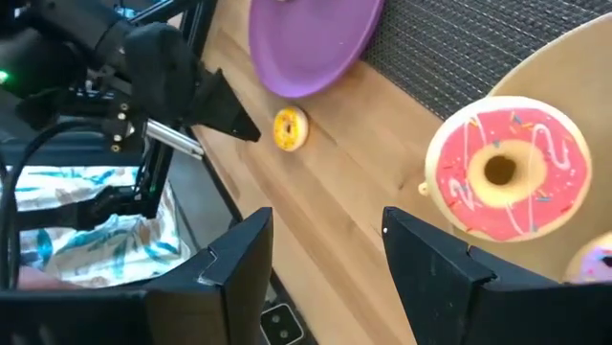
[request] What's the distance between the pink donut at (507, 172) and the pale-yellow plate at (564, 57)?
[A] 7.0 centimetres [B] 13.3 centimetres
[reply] [A]
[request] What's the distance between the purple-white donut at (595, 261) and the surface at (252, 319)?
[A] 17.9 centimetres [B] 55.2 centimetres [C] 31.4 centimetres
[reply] [A]
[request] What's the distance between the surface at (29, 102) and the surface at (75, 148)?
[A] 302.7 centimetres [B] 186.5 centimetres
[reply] [A]
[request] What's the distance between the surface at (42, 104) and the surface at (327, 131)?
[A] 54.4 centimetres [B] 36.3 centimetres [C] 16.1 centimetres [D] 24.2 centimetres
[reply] [D]
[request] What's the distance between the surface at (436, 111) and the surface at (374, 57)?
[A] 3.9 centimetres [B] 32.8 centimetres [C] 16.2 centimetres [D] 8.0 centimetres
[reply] [D]
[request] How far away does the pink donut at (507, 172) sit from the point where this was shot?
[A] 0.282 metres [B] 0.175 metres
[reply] [B]
